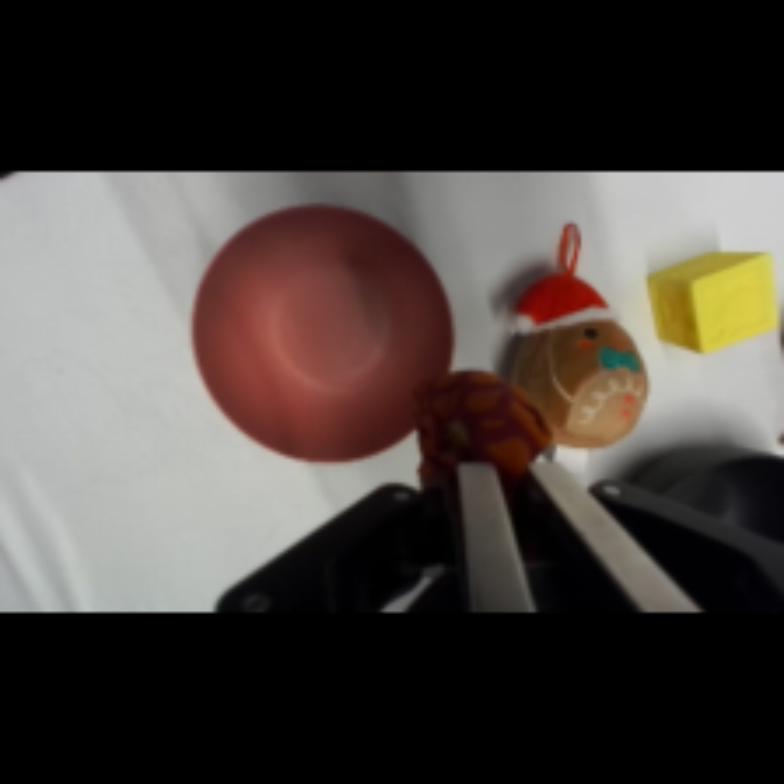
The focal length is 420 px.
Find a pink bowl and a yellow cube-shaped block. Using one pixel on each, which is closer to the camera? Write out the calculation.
Pink bowl: pixel (316, 330), depth: about 33.9 cm
Yellow cube-shaped block: pixel (708, 302), depth: about 29.8 cm
Comparison: 29.8 < 33.9
Closer to the camera: yellow cube-shaped block
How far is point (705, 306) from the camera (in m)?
0.299
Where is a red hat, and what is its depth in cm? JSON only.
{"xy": [558, 299], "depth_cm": 29.6}
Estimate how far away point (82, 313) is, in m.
0.328
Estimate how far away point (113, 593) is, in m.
0.407
